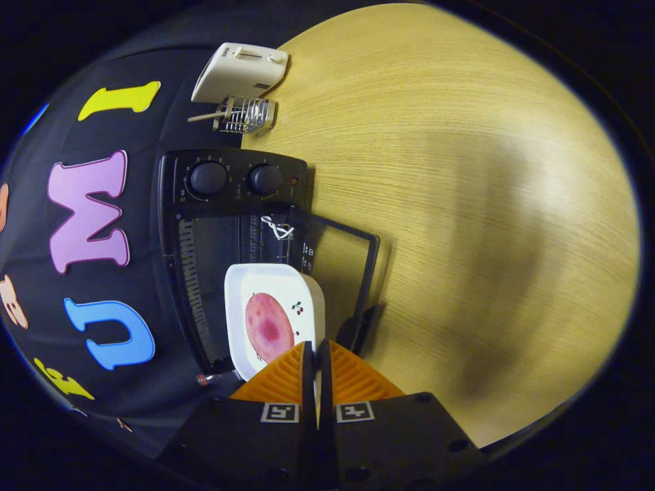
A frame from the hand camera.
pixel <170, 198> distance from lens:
7.0 inches
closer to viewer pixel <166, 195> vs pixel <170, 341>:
Pixel <166, 195>
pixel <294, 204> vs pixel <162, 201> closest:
Pixel <162, 201>
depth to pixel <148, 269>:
19.2 inches
